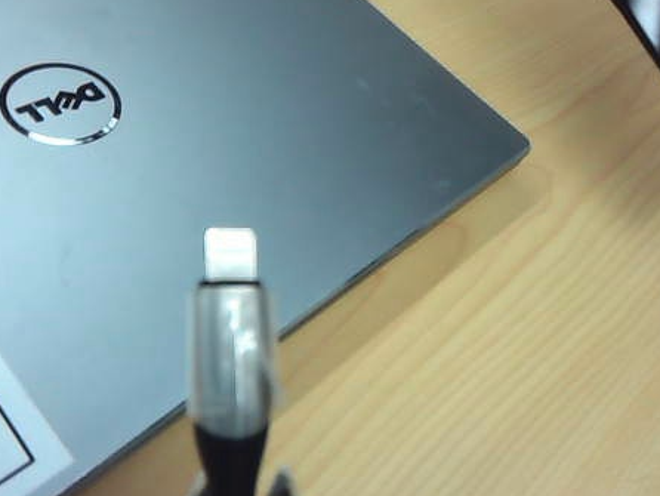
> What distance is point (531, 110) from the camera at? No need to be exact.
35 centimeters
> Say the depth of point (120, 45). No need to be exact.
26 centimeters
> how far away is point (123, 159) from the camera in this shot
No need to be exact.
23 centimeters
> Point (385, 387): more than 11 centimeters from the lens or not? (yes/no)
yes
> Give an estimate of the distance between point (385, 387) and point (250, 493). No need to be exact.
15 centimeters
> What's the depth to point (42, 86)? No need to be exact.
24 centimeters
